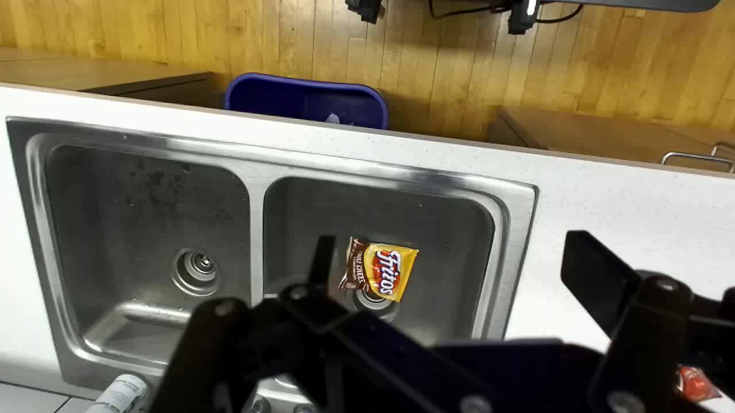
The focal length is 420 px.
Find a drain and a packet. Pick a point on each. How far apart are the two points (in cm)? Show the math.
Drain: pixel (195, 267), depth ~ 90.5 cm
Packet: pixel (379, 261), depth ~ 80.8 cm
Difference in the image plane ~ 39.6 cm
Depth difference = 90.5 - 80.8 = 9.7 cm
Distance = sqrt(difference in the image plane**2 + depth difference**2) = sqrt(39.6**2 + 9.7**2) = 40.8 cm
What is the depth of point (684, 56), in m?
1.267
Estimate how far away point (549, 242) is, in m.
0.613
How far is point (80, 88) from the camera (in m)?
0.907
